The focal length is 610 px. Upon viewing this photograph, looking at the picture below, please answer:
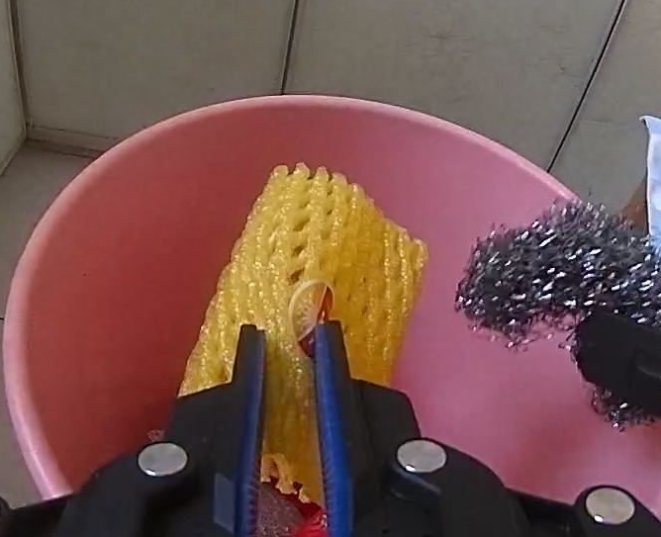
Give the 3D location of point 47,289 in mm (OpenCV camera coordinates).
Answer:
(-86, 8, 172)

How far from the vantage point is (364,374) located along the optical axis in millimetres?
137

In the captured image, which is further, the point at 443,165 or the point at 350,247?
the point at 443,165

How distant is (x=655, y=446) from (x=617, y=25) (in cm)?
66.1

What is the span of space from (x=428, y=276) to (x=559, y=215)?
6.09 inches

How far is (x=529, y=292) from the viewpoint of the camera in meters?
0.144

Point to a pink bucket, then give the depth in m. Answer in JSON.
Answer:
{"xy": [135, 210], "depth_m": 0.221}

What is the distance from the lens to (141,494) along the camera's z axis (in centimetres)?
7.3

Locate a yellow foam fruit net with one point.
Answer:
(343, 240)

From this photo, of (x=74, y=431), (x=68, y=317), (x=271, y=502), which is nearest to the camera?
(x=271, y=502)

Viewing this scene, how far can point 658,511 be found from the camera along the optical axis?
15.1 cm

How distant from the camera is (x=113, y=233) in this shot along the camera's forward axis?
0.212 m

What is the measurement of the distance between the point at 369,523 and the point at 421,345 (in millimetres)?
256

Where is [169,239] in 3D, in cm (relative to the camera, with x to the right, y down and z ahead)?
(-6.6, -1.1, 24.5)

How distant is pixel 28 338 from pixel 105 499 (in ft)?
0.321

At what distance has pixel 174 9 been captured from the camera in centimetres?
68.4

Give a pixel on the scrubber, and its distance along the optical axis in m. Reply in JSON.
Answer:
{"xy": [568, 271], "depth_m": 0.140}

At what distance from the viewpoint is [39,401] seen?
0.144 meters

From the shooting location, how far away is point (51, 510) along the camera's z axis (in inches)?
2.98
